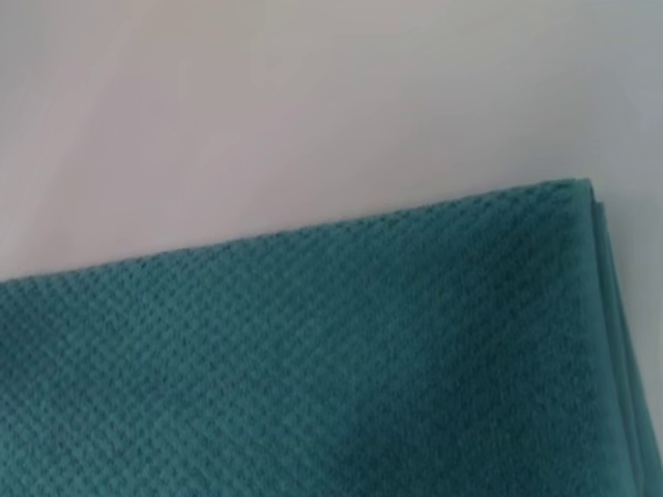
viewer distance to the surface at [130, 398]: 30.9 centimeters.
the surface at [64, 182] to the surface at [190, 255] straight line: 8.3 centimeters.
distance the surface at [552, 383] to the surface at [130, 398]: 19.1 centimeters.
the surface at [436, 442]–the surface at [490, 100] distance: 15.4 centimeters.
front-most of the surface at [436, 442], the surface at [190, 255]: The surface at [436, 442].
depth of the surface at [552, 383]: 26.3 centimeters.
distance camera to the surface at [64, 182]: 34.0 centimeters.
the surface at [490, 100] distance from viewpoint: 29.7 centimeters.
